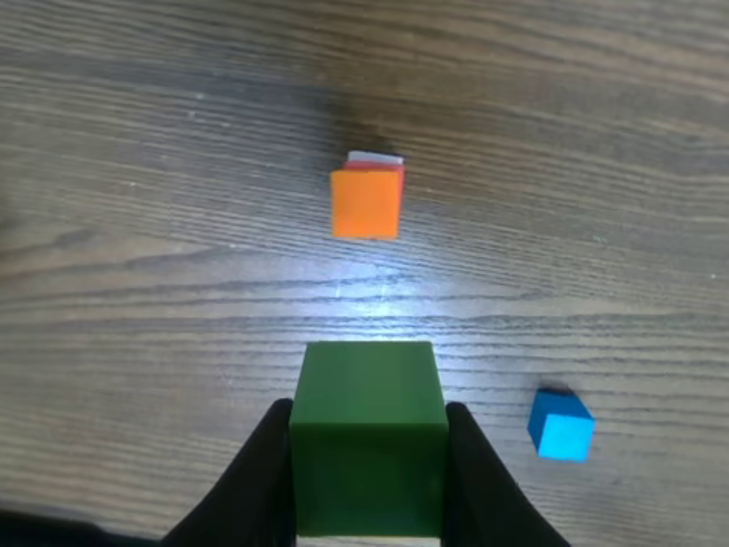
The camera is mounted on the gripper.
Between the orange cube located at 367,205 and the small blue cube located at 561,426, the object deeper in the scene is the small blue cube.
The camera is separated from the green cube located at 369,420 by 87 mm.
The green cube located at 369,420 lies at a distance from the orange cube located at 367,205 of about 146 mm.
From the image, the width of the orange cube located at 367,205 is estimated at 30 mm.
